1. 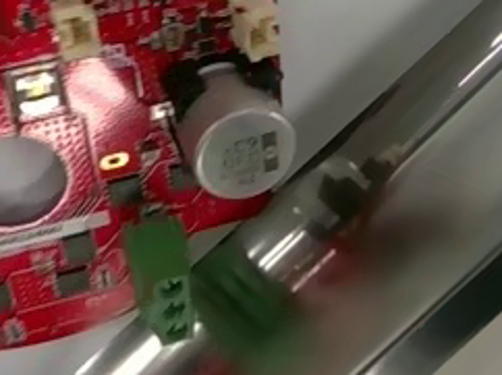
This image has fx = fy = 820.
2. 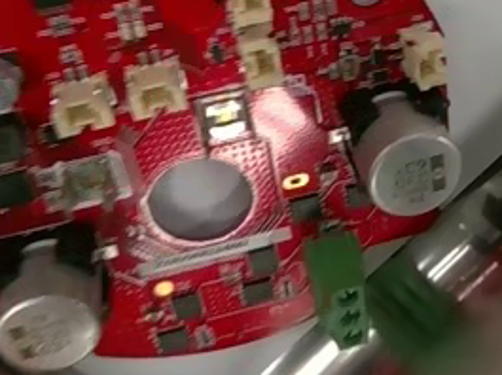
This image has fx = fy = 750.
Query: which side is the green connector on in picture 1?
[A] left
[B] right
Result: A
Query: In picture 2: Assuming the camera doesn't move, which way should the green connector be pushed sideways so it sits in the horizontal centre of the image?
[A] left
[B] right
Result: A
